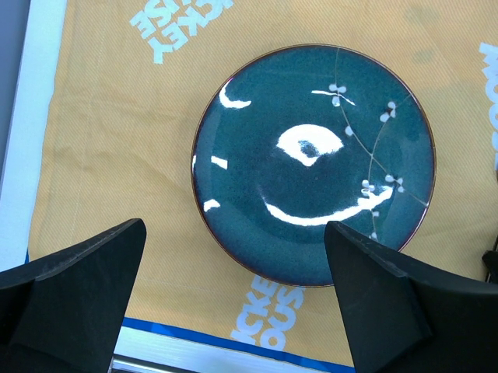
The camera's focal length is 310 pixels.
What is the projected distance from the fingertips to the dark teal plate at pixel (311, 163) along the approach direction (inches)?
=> 4.7 in
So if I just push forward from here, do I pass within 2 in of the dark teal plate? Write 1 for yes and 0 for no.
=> 0
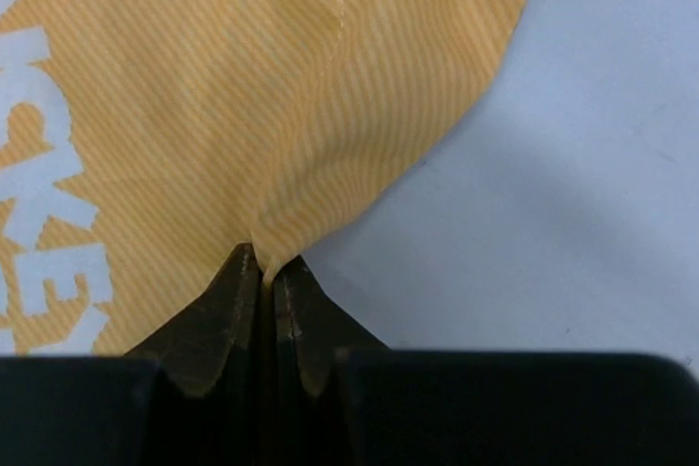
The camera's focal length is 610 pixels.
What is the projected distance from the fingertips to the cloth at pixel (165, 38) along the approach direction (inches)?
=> 1.4 in
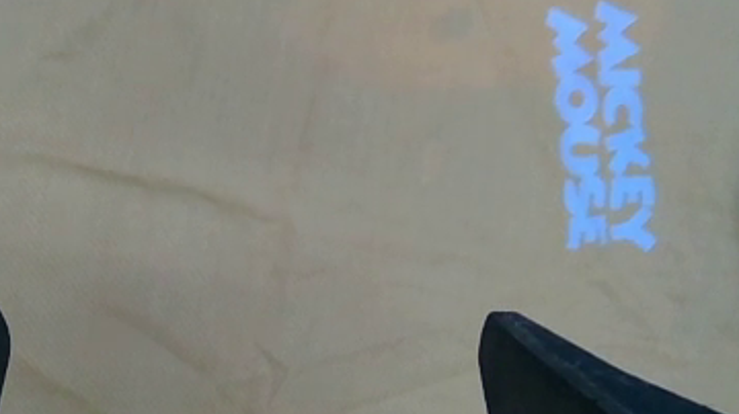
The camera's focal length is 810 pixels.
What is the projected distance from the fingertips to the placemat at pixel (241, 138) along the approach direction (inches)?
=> 7.0 in
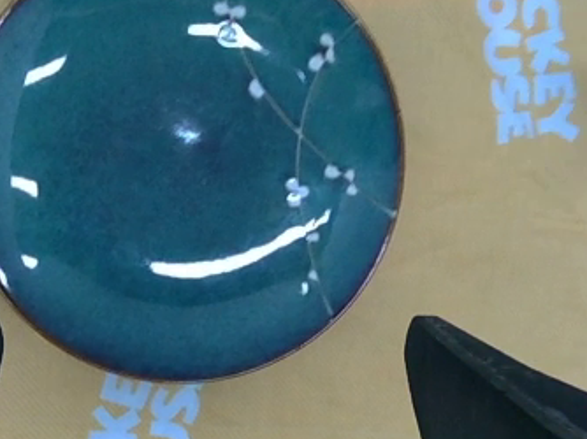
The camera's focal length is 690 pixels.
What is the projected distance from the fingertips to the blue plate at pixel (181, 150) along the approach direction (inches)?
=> 6.8 in
